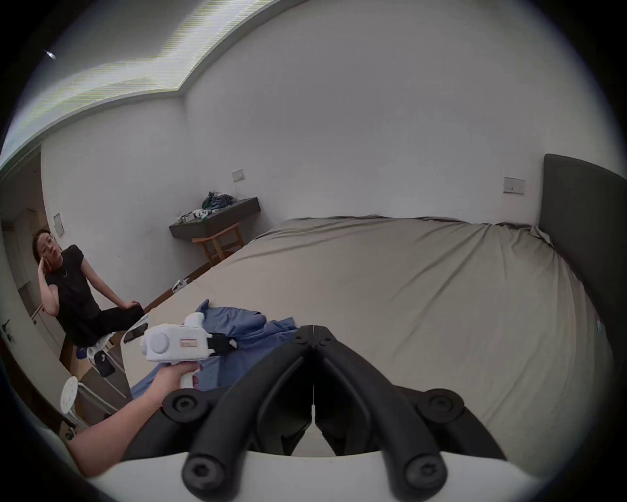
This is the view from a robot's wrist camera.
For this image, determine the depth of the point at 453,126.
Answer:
That's 69.0 cm.
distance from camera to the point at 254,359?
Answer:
Looks like 41.8 cm.
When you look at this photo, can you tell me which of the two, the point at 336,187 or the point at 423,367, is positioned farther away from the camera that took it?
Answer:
The point at 336,187 is the more distant one.
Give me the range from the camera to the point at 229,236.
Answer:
It's about 165.7 cm away.
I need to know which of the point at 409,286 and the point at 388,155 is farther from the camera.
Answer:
That's the point at 388,155.
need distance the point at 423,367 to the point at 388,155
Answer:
About 109.2 cm, straight-line.
